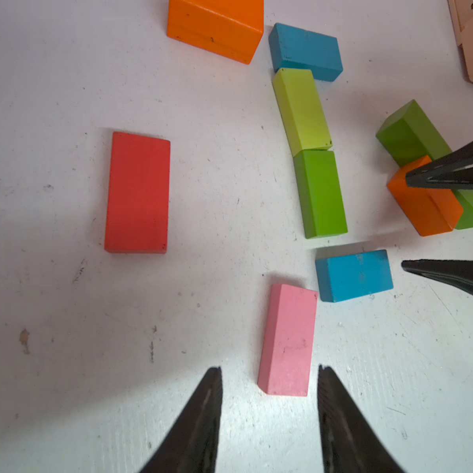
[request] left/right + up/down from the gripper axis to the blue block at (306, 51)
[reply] 3.0 cm right, 11.3 cm up.
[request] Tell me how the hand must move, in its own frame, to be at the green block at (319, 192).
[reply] 3.8 cm right, 2.5 cm up, 12.1 cm forward.
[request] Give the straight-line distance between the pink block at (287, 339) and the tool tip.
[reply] 6.9 cm.
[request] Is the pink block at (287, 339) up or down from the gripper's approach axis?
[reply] Down.
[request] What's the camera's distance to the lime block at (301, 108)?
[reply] 19.7 cm.
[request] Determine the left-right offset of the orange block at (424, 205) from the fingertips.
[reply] 13.6 cm right.
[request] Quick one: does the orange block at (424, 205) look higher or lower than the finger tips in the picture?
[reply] Higher.
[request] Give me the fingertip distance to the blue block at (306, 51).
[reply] 21.9 cm.
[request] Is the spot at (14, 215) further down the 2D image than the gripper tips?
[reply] No.
